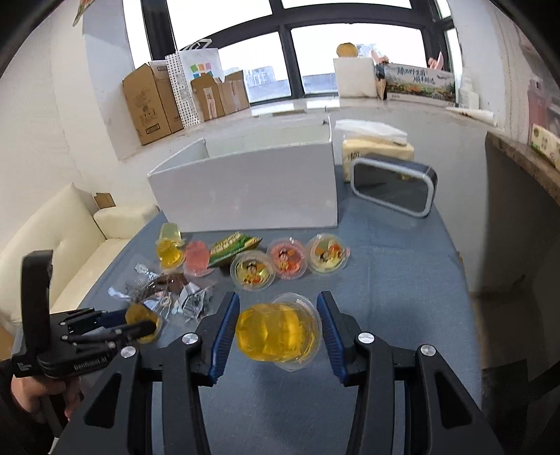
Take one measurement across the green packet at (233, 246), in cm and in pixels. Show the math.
Actual size ≈ 5.8 cm
Edge pixels: (209, 260), (251, 237)
Size in pixels = √((251 − 209)² + (260 − 237)²) = 48 px
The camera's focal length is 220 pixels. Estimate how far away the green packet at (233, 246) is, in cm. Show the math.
Depth = focal length × actual size / size in pixels = 220 × 5.8 / 48 = 26.6 cm
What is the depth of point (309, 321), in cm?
10.8
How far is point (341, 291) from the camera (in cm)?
20.7
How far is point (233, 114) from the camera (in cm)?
72.4
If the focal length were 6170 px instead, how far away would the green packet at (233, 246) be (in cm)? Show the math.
Depth = focal length × actual size / size in pixels = 6170 × 5.8 / 48 = 745.5 cm
